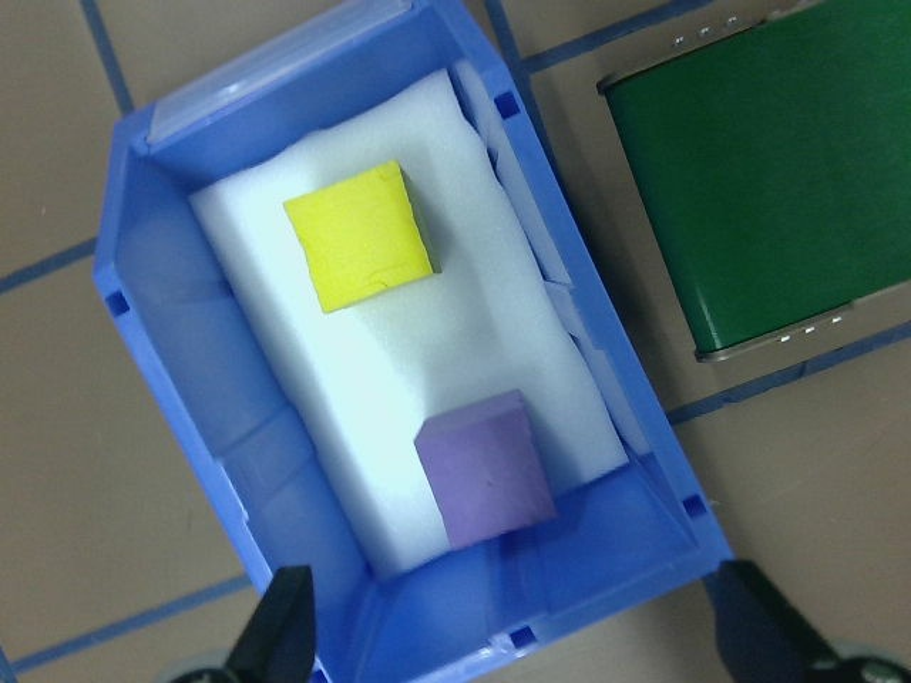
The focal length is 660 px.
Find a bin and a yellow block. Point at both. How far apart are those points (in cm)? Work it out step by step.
Bin: pixel (634, 534), depth: about 32.6 cm
Yellow block: pixel (356, 228), depth: about 33.1 cm
Gap across the image: about 20.6 cm
Depth gap = 33.1 - 32.6 = 0.5 cm
Total distance = sqrt(gap across the image^2 + depth gap^2) = sqrt(20.6^2 + 0.5^2) = 20.6 cm
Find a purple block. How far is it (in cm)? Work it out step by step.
Pixel: (476, 448)
Edges: (432, 487), (537, 453)
Span in the image = sqrt((537 - 432)^2 + (487 - 453)^2) = 110 px
Real span: about 5.7 cm
Depth = focal length * real span / span in the image = 660 * 5.7 / 110 = 34.2 cm
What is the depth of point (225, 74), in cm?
35.2
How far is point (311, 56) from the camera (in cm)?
33.9
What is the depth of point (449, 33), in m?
0.315
